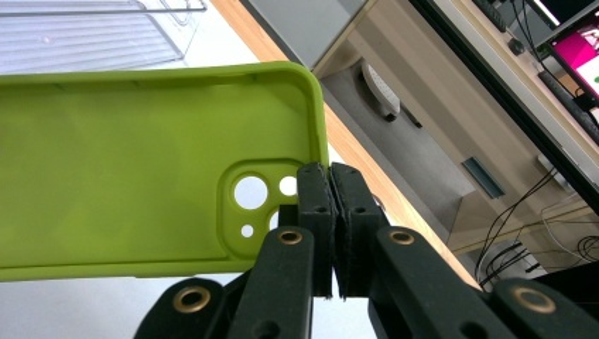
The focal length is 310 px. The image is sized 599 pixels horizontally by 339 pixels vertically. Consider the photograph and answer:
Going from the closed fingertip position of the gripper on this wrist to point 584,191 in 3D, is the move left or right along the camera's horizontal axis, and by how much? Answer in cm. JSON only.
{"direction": "right", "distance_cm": 82.9}

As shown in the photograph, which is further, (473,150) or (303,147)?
(473,150)

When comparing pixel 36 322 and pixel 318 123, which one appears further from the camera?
pixel 36 322

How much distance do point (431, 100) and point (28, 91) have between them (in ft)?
4.79

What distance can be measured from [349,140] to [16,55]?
0.42 metres

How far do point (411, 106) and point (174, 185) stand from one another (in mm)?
1470

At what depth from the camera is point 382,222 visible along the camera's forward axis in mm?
74

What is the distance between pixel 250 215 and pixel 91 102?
0.218 feet

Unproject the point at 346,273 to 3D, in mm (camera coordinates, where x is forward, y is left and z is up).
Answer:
(76, -12, -26)

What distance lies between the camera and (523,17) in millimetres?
1586

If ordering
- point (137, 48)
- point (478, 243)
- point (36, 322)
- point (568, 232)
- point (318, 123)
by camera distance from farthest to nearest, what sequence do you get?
point (478, 243)
point (568, 232)
point (137, 48)
point (36, 322)
point (318, 123)

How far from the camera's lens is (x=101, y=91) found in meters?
0.10

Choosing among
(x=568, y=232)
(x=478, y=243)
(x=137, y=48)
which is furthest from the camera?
(x=478, y=243)

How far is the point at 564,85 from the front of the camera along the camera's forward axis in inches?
58.26

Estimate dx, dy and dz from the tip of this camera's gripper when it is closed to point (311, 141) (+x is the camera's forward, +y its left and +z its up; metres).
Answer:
(-0.012, 0.005, 0.015)

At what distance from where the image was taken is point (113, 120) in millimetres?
102

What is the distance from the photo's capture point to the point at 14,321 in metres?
0.19

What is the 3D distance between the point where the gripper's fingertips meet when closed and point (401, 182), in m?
1.69

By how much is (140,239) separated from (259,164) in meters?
0.04

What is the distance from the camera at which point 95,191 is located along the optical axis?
98mm

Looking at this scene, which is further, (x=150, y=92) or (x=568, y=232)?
(x=568, y=232)

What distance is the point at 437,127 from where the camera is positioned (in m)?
1.40

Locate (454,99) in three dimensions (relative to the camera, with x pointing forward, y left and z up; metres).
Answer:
(1.302, -0.661, 0.296)

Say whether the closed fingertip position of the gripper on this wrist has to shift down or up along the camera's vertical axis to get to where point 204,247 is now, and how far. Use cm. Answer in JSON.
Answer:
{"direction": "down", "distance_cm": 1.8}

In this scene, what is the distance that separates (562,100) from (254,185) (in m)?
1.46

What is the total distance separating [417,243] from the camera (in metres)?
0.07

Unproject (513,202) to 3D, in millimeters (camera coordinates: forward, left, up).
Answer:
(1339, -942, -148)
